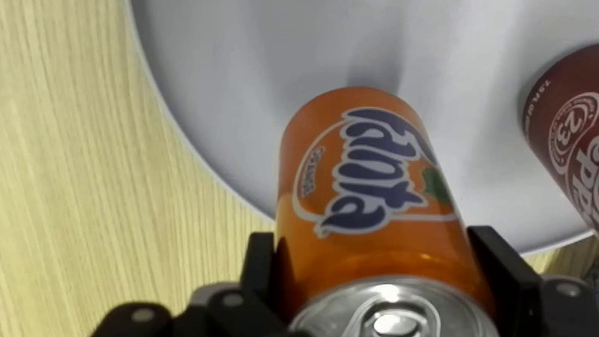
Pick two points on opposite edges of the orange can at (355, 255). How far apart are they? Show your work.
True size ≈ 5.2 cm
Edge pixels: (278, 287), (457, 214)
Size in the image = √((457 - 278)² + (287 - 214)²) = 193 px
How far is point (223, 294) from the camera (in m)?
0.123
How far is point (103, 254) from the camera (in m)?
0.302
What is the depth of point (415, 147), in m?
0.170
